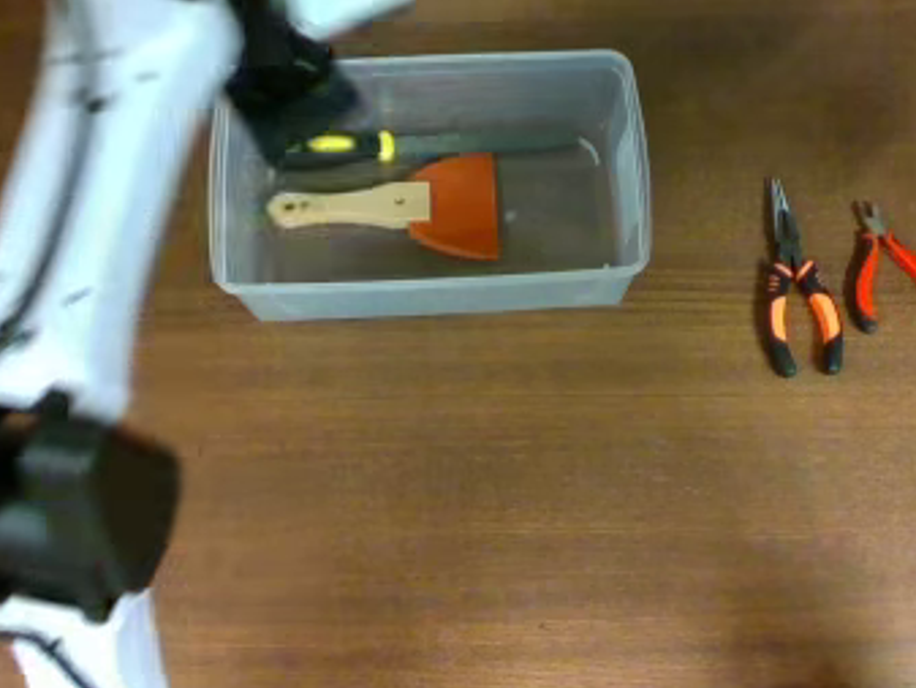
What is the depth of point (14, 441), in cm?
51.7
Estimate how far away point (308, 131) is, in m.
0.72
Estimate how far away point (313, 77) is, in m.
0.71
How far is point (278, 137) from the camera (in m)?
0.72
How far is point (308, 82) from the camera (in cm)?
70.5
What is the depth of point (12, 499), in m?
0.51
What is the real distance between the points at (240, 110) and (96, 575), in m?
0.29
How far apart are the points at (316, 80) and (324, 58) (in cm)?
1.3
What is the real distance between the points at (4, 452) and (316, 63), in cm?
28.9
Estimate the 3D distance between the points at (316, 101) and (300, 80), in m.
0.02
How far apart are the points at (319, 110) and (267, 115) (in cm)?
3.5
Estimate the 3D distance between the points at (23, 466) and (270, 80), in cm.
27.6
